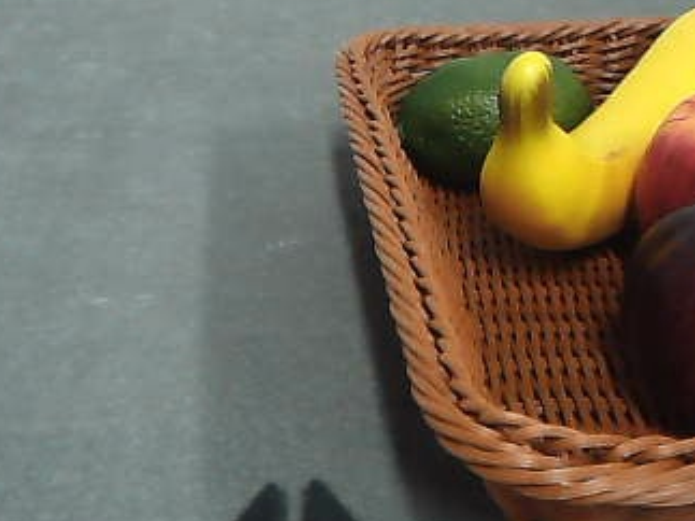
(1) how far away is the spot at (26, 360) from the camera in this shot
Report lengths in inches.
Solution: I'd estimate 13.2 in.
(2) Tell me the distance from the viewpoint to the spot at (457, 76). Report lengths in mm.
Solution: 412 mm from the camera.
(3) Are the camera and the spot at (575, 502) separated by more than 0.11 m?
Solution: yep
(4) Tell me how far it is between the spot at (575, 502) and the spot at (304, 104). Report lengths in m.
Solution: My estimate is 0.358 m.
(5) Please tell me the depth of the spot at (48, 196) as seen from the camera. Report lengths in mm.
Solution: The spot at (48, 196) sits about 437 mm away.
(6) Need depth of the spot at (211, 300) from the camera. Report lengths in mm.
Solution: Maybe 371 mm.
